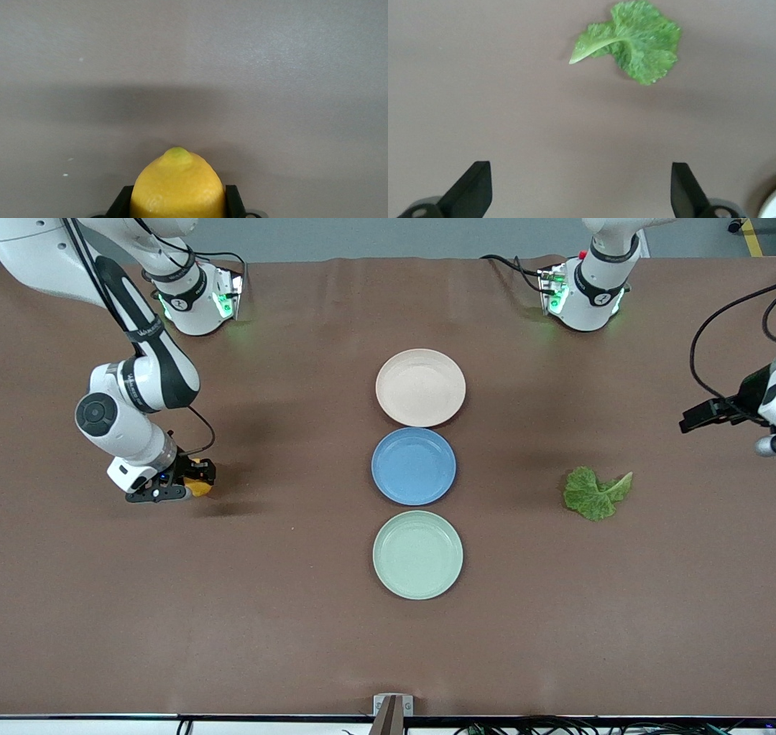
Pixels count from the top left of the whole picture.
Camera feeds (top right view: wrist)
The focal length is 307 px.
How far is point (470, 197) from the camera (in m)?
0.127
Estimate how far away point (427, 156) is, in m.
0.521
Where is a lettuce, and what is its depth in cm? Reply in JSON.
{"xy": [631, 41], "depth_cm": 46.6}
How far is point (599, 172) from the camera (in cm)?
54.1
